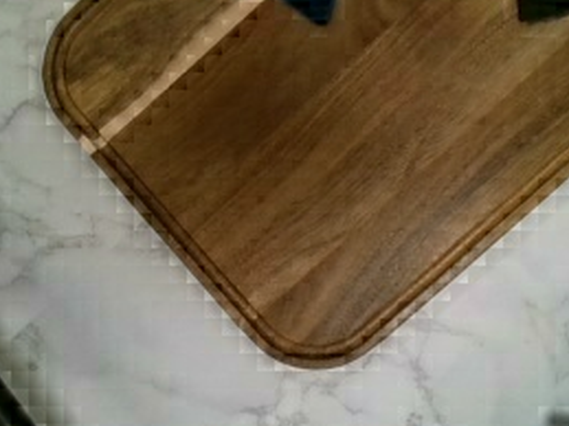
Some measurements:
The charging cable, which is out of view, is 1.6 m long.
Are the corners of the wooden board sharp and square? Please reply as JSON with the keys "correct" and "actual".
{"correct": false, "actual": "the visible corners of the board are rounded"}
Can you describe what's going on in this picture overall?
A brown wooden board with a groove along its edge and a pale stripe near one corner lies on a white surface with grey marble-like veins. A blue pointed shape and a dark shape poke in at the top, and dark bits show at the bottom corners. The picture is a little blurry.
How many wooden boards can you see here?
Just one
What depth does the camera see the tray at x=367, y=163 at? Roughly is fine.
Roughly 0.44m from the viewpoint.
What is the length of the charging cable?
The charging cable is 1.6 m long.
